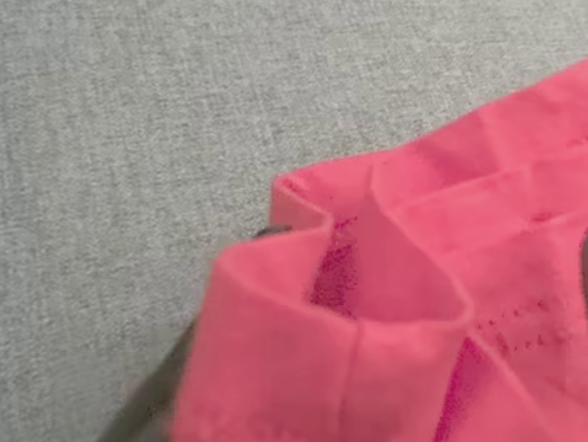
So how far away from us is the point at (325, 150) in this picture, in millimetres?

Roughly 173 millimetres from the viewpoint.

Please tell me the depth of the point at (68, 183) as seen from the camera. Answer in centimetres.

Approximately 15.8 centimetres.

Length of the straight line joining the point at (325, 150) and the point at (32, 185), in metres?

Just about 0.062 metres.

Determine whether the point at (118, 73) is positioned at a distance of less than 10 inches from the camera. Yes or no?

Yes.

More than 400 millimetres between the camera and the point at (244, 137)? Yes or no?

No.

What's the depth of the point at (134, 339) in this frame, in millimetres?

147 millimetres, roughly.

